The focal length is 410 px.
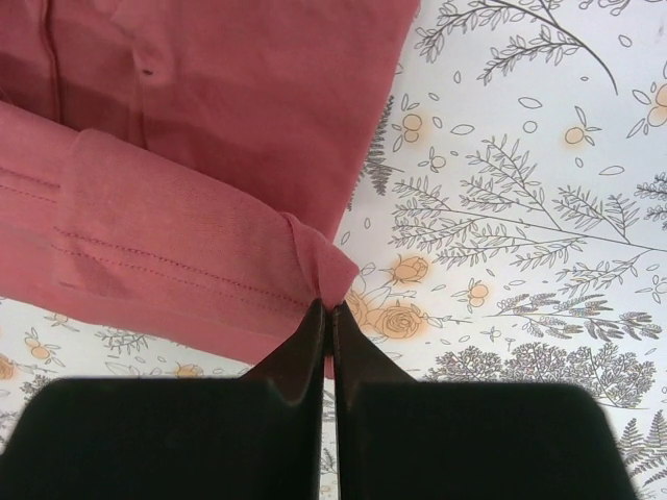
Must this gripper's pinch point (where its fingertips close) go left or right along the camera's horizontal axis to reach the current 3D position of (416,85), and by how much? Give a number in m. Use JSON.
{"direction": "right", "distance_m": 0.039}

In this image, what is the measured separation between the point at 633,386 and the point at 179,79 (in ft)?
1.108

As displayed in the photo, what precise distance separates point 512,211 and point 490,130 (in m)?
0.047

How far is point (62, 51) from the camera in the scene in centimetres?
17.6

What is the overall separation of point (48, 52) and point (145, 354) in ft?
0.622

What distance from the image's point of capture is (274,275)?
0.466 feet

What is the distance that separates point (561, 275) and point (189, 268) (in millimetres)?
205

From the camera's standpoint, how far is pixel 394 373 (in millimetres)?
83

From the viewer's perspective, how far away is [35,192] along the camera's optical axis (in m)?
0.144

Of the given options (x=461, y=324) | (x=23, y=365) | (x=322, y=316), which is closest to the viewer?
(x=322, y=316)

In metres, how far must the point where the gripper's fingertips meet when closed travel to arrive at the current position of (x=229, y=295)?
0.037

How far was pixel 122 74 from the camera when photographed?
0.178 meters

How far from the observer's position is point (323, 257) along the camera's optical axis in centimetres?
12.9

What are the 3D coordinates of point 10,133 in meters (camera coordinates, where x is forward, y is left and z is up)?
(0.136, 0.108, 0.041)

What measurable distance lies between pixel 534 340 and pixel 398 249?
113mm

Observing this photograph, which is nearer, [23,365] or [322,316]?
[322,316]

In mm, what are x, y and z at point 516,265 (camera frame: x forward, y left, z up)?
(234, -105, -6)

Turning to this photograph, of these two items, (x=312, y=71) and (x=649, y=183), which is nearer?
(x=312, y=71)

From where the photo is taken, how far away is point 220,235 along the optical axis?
140 millimetres

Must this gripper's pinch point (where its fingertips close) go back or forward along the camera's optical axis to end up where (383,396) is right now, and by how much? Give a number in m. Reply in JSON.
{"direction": "back", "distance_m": 0.116}

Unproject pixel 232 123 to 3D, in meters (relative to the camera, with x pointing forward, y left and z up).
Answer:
(0.186, 0.046, 0.060)

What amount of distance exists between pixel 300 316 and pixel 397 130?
10.5 centimetres

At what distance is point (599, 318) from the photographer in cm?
25.1

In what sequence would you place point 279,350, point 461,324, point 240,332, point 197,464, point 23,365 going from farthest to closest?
1. point 23,365
2. point 461,324
3. point 240,332
4. point 279,350
5. point 197,464

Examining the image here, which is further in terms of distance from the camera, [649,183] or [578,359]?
[578,359]

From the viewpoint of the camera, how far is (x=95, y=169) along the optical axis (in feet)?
0.447

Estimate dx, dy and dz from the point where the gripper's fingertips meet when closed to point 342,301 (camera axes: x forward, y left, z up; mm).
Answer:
(-14, -4, 4)
